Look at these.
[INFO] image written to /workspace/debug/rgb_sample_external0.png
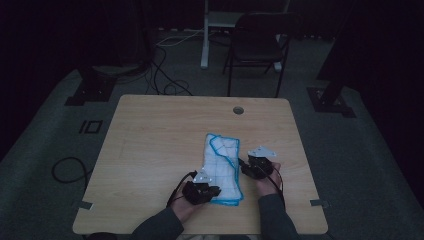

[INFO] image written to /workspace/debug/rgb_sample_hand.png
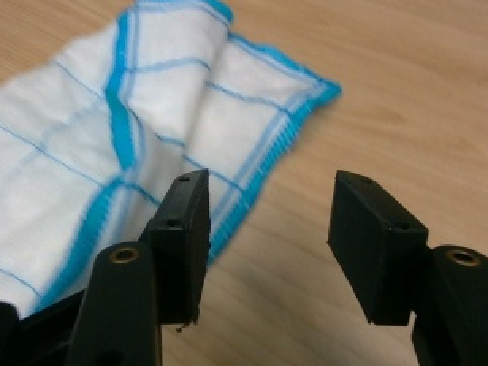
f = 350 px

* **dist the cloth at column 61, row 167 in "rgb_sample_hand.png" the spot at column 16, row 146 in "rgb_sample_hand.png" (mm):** 22
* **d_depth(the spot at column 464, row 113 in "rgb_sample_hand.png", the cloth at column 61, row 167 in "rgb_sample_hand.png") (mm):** 41
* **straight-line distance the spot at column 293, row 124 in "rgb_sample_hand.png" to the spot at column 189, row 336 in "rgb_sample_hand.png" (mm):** 103
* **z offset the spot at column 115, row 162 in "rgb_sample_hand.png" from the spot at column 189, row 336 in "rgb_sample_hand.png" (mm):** 30
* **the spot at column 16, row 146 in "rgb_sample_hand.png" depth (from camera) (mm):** 152
